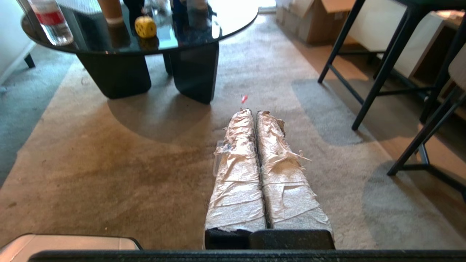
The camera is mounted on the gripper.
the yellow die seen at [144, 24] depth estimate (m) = 0.743
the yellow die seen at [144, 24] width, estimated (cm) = 6.4
